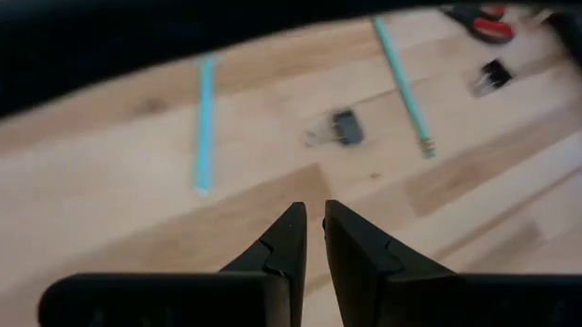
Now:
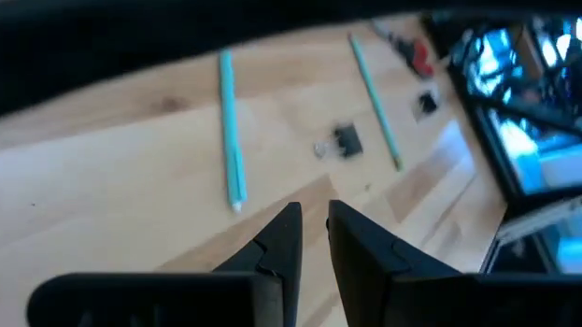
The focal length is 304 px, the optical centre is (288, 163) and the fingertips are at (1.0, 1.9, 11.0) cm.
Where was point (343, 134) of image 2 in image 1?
[340, 120]
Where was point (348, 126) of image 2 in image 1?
[345, 114]
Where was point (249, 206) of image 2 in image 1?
[218, 192]
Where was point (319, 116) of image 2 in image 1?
[316, 103]
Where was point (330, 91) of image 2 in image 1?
[334, 76]
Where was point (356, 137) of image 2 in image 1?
[356, 125]
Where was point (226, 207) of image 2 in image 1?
[190, 194]
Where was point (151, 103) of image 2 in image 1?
[135, 105]
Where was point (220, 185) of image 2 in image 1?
[188, 175]
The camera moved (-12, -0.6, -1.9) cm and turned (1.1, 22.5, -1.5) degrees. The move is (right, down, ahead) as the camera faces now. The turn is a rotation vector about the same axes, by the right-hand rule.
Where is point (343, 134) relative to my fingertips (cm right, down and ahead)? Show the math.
Match in image 1: (340, 120)
Lens distortion: small
Without the rotation = (340, 120) rotated by (-1.1, -22.5, 1.5) degrees = (220, 125)
Disparity in x = 220 − 343 = -123 px
Pixels from centre = 220 − 288 = -68 px
Depth = (focal length × move right − pixels from centre × move ahead) / disparity = (304 × (-12) − (-68) × (-1.9)) / (-123) = (-3648 − 129.2) / (-123) = -3777.2 / (-123) = 30.7 cm
Right of the camera = (x − centre x) × depth / focal length = (343 − 288) × 30.7 / 304 = 5.6 cm
Down from the camera = (y − centre y) × depth / focal length = (134 − 163) × 30.7 / 304 = -2.9 cm
From the fingertips = (right, down, depth) − fingertips = (5.6, -2.9, 30.7) − (1.0, 1.9, 11.0) = (4.6, -4.8, 19.7) cm
If I closed now, would that point be between the fingertips? no
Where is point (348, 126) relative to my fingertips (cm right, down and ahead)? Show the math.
Match in image 1: (345, 114)
Lens distortion: small
Without the rotation = (345, 114) rotated by (-1.1, -22.5, 1.5) degrees = (225, 120)
Disparity in x = 225 − 348 = -123 px
Pixels from centre = 225 − 288 = -63 px
Depth = (focal length × move right − pixels from centre × move ahead) / disparity = (304 × (-12) − (-63) × (-1.9)) / (-123) = (-3648 − 119.7) / (-123) = -3767.7 / (-123) = 30.6 cm
Right of the camera = (x − centre x) × depth / focal length = (348 − 288) × 30.6 / 304 = 6.0 cm
Down from the camera = (y − centre y) × depth / focal length = (126 − 163) × 30.6 / 304 = -3.7 cm
From the fingertips = (right, down, depth) − fingertips = (6.0, -3.7, 30.6) − (1.0, 1.9, 11.0) = (5.0, -5.6, 19.6) cm
If I closed now, would that point be between the fingertips? no
